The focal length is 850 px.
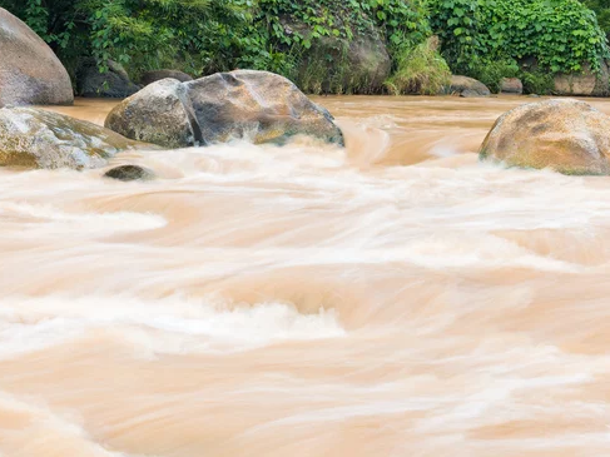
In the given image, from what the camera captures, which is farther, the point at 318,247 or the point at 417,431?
the point at 318,247

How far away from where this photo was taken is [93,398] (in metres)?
1.79

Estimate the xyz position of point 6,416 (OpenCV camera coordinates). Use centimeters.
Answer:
(-58, 37, 167)

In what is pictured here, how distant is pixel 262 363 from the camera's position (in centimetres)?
206

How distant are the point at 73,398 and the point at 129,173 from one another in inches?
119

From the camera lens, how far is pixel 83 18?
30.7 ft

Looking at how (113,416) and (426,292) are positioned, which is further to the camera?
(426,292)

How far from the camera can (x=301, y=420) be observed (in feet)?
5.48

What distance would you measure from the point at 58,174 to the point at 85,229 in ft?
4.01

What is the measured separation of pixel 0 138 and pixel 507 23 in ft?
41.5

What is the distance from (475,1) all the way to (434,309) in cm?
1402

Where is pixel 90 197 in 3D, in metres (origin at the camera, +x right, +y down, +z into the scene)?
(-1.05, -0.15, 4.19)

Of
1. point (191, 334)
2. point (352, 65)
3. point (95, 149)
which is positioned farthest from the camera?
point (352, 65)

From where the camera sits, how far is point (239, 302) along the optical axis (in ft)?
8.55

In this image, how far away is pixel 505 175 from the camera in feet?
16.9

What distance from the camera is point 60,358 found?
2.03 metres

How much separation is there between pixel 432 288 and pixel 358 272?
0.29m

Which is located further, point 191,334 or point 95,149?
point 95,149

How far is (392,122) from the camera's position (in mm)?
7995

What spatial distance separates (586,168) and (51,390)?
3.95 metres

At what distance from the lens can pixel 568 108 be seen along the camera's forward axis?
17.1ft

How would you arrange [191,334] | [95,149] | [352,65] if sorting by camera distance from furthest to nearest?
1. [352,65]
2. [95,149]
3. [191,334]

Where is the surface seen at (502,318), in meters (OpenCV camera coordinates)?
(0.57, 0.26, 2.44)
